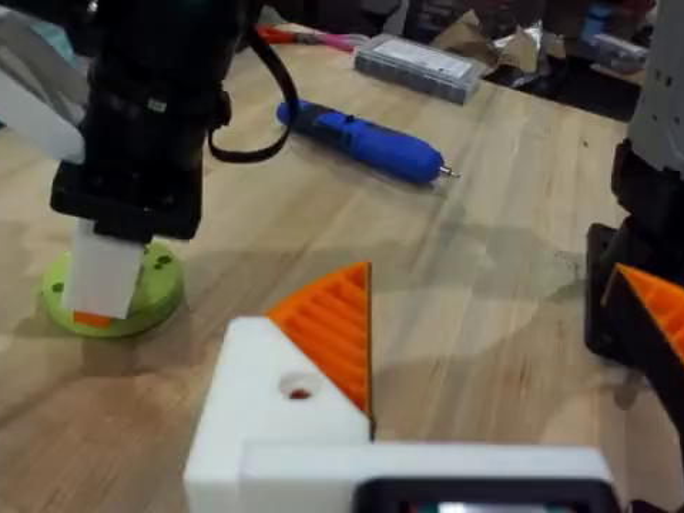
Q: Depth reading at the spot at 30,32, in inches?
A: 10 inches.
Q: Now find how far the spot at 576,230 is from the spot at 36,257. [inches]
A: 20 inches.
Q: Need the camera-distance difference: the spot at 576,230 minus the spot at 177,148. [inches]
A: 12 inches.
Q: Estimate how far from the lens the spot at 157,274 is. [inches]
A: 15 inches.
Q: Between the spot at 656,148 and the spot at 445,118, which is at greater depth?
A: The spot at 445,118.
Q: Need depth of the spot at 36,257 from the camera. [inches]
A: 16 inches.
